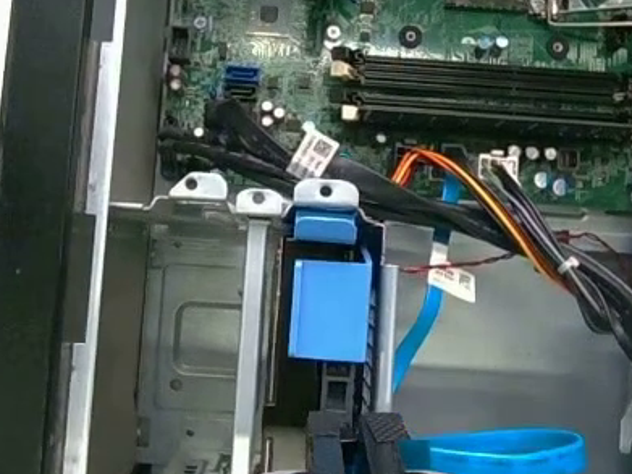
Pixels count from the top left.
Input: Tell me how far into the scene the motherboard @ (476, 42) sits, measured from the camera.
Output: 12.5 inches
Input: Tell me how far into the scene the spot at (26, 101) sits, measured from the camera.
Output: 6.0 inches
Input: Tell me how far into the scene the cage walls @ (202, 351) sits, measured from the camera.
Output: 12.8 inches
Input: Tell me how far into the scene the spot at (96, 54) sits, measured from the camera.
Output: 6.3 inches
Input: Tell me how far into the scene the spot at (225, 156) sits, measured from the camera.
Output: 10.2 inches
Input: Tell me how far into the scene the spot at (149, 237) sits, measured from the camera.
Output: 12.5 inches
